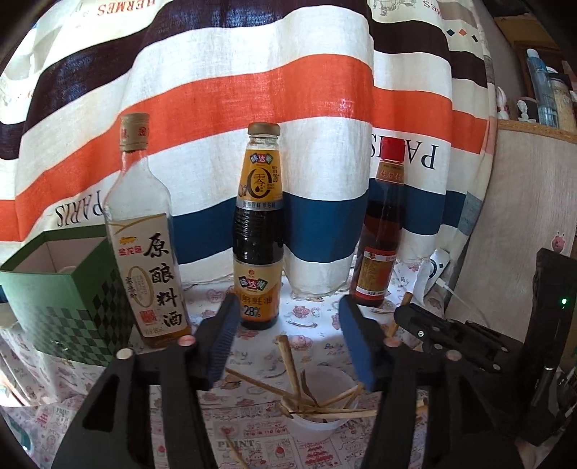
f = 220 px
**Estimate the camera's range to the spot at pixel column 139, row 140. Measure in cm. Leave out the unit.**
15.0

**how far the spot at pixel column 317, row 142 from the spot at pixel column 139, row 140
Measure in cm. Leave out the unit.**
16.1

**Give the 3D distance separating the spot at pixel column 263, row 139 and the spot at pixel column 419, row 367. Measure in cm. Leave out the unit.**
21.6

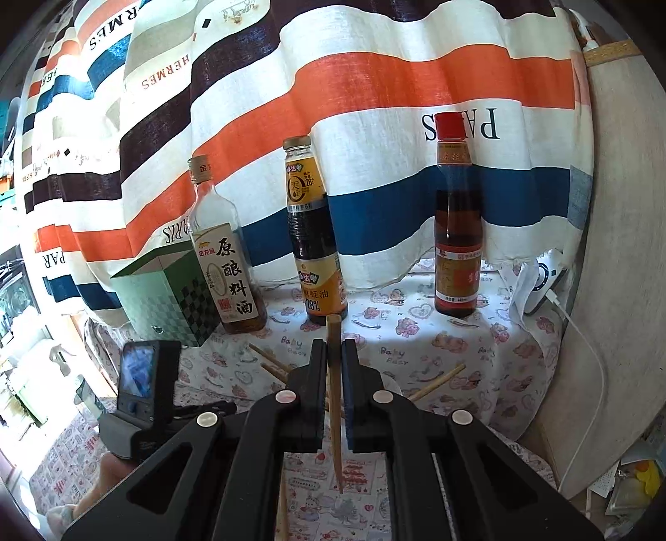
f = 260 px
**Estimate the camera's range to the spot at pixel column 165, row 195. Measure in cm. Leave out the unit.**
35.1

**how far the spot at pixel column 388, row 110 from the spot at pixel column 197, row 205
Measure in cm. Leave out the unit.**
25.5

**Give the 3D distance separating the spot at pixel column 420, row 176 and the spot at pixel column 167, row 321. Measure in cm. Leave out the unit.**
40.2

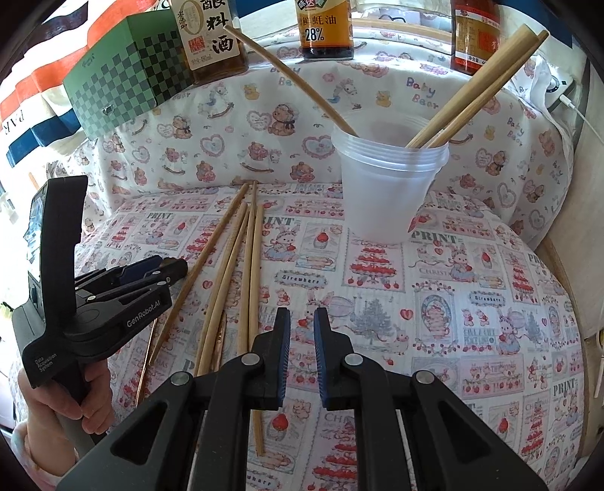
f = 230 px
**Estimate the camera's range to the spot at pixel column 431, row 166. Measure in cm. Leave out the unit.**
13.5

**how far the spot at pixel column 379, row 212 from the spot at pixel column 271, row 181
Measure in cm. Leave out the unit.**
15.8

**Give the 3D distance separating the spot at pixel column 297, row 321 and the spot at pixel column 431, row 166. Measure in cm. Leave out the unit.**
15.2

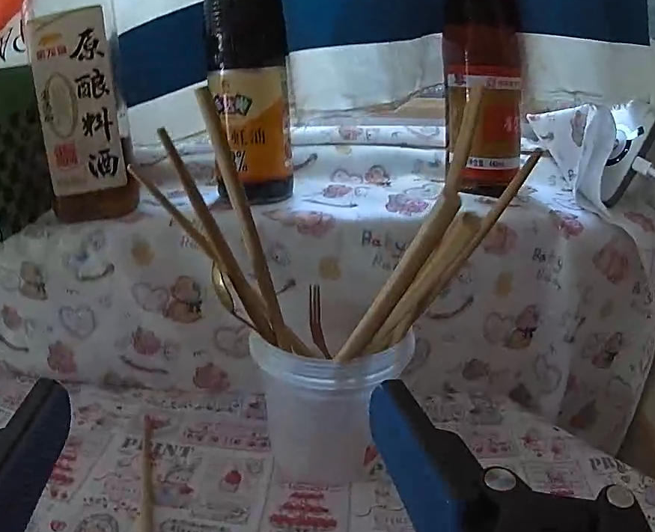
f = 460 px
**Estimate the camera's range to the spot at pixel column 388, row 96. Measure in cm. Leave out the unit.**
29.1

**how far the spot at pixel column 418, row 72 from the spot at pixel column 143, row 379
Measure in cm. Leave out the unit.**
32.5

**Give the 3D distance separating the spot at pixel column 66, row 355 and the spot at pixel column 92, row 73. Measure in cm. Leave out the unit.**
23.5

